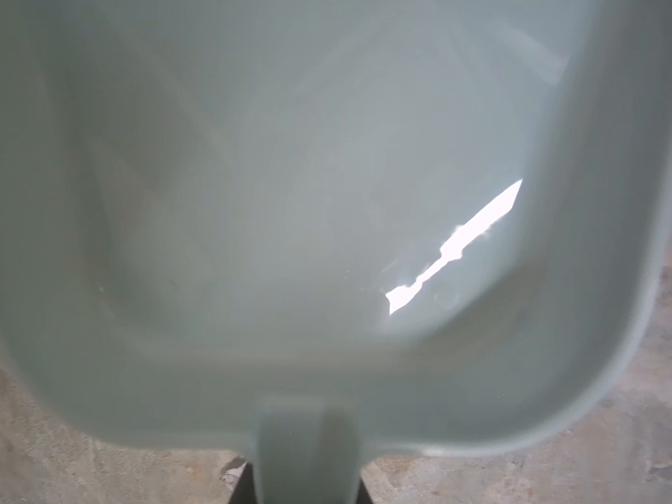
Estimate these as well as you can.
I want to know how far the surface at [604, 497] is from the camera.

19.5 centimeters

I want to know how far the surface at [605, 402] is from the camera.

18.6 centimeters

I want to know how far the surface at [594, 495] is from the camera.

19.5 centimeters

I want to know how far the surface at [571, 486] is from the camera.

19.5 centimeters

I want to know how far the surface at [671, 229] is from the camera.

16.5 centimeters

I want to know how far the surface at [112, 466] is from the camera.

20.1 centimeters

